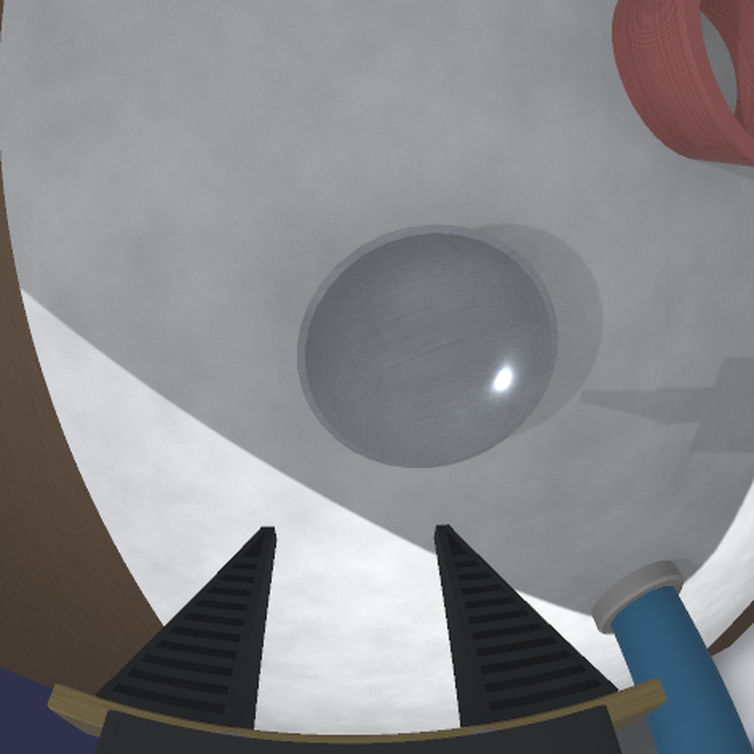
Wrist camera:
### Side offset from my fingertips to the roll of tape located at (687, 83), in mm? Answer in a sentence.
Measured sideways from the fingers, the position of the roll of tape located at (687, 83) is 116 mm right.

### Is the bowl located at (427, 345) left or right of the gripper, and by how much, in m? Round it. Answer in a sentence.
Centering the tool tip on the bowl located at (427, 345) calls for a sideways translation of 0.03 m right.

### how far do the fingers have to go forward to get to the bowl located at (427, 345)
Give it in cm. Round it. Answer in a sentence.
To be level with the bowl located at (427, 345), the gripper must still advance 9 cm.

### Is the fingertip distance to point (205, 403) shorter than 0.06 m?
No.

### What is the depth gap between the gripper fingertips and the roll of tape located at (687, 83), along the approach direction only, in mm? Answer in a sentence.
The approach depth from the fingertips to the roll of tape located at (687, 83) is about 51 mm.

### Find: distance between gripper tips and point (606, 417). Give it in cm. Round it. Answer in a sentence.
The straight-line distance between the gripper tips and point (606, 417) is 17 cm.

